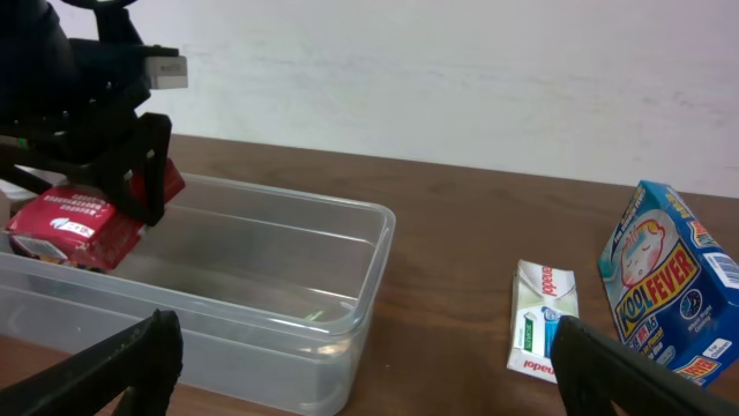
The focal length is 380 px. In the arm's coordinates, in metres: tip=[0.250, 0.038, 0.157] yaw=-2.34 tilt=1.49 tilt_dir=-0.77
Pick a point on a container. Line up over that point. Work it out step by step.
Container: at (260, 259)
Where the gripper would land: below the image
Gap right in the image ≈ -0.099 m
Gap up in the image ≈ 0.214 m
Image right, in the arm's axes = (cos(yaw), sin(yaw)) = (cos(-2.34), sin(-2.34)) = (-0.696, -0.718)
Image up, in the arm's axes = (-sin(yaw), cos(yaw)) = (0.718, -0.696)
Move = gap right × image right + gap up × image up = -0.099 × (-0.696, -0.718) + 0.214 × (0.718, -0.696) = (0.223, -0.078) m
Target = tip + move = (0.250, 0.038) + (0.223, -0.078) = (0.473, -0.040) m
Length of the move = √(0.223² + (-0.078)²) = 0.236 m
Lined up to begin with (within 0.02 m)? 0.236 ≥ 0.02, so no
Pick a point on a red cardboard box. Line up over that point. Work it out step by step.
Red cardboard box: at (67, 229)
Where the gripper would land: below the image
Gap right in the image ≈ -0.179 m
Gap up in the image ≈ 0.120 m
Image right, in the arm's axes = (cos(yaw), sin(yaw)) = (cos(-2.34), sin(-2.34)) = (-0.696, -0.718)
Image up, in the arm's axes = (-sin(yaw), cos(yaw)) = (0.718, -0.696)
Move = gap right × image right + gap up × image up = -0.179 × (-0.696, -0.718) + 0.120 × (0.718, -0.696) = (0.211, 0.045) m
Target = tip + move = (0.250, 0.038) + (0.211, 0.045) = (0.461, 0.083) m
Length of the move = √(0.211² + 0.045²) = 0.216 m
Lined up to begin with (within 0.02 m)? 0.216 ≥ 0.02, so no
